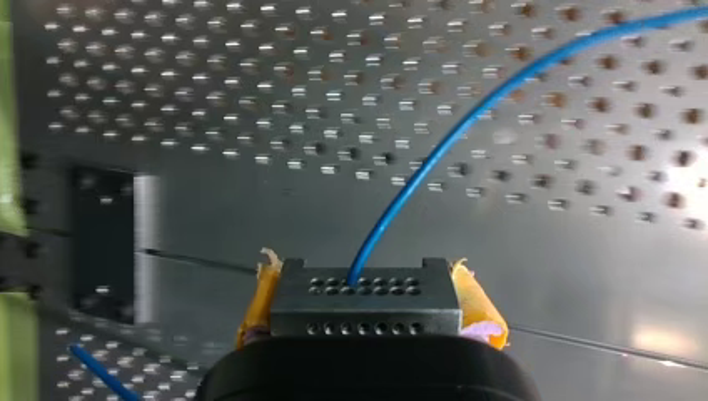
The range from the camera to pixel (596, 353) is 26.1 centimetres.
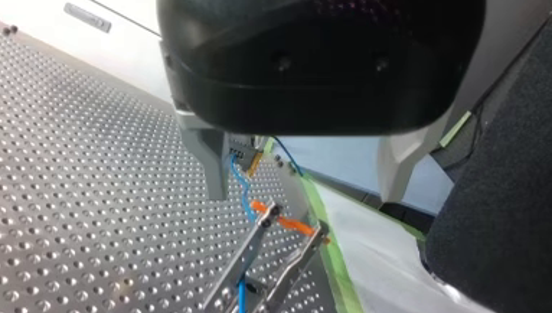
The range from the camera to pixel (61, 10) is 111.4 centimetres.
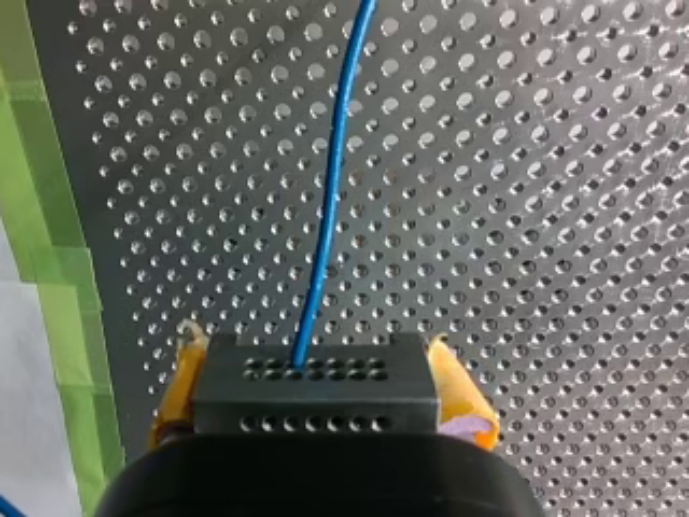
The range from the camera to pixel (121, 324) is 42.9 centimetres.
